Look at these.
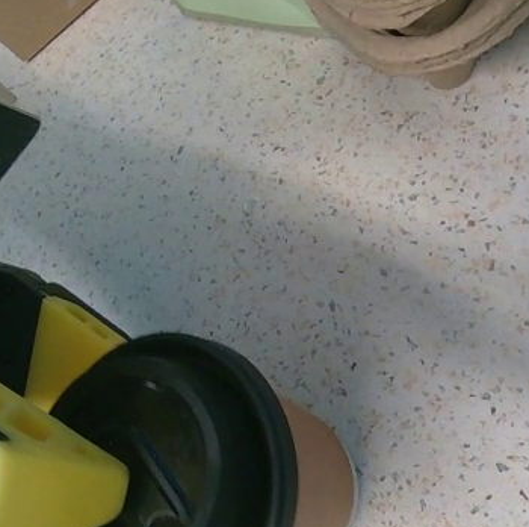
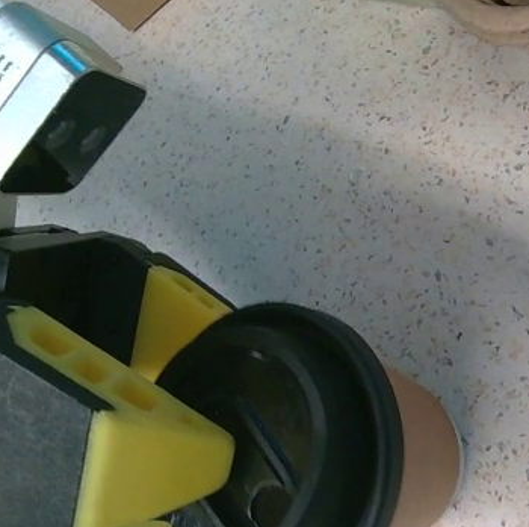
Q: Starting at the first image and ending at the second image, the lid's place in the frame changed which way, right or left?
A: right
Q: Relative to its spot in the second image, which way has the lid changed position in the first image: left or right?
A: left
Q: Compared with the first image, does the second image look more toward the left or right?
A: left
